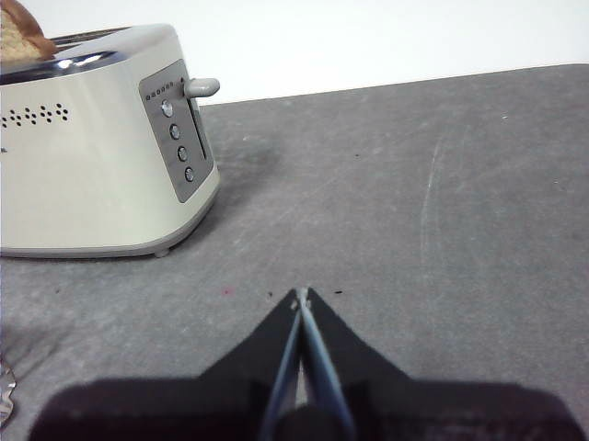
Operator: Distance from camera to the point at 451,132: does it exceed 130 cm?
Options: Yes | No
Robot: No
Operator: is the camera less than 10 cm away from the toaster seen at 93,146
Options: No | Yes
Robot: No
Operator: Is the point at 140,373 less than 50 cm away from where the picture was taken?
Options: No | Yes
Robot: Yes
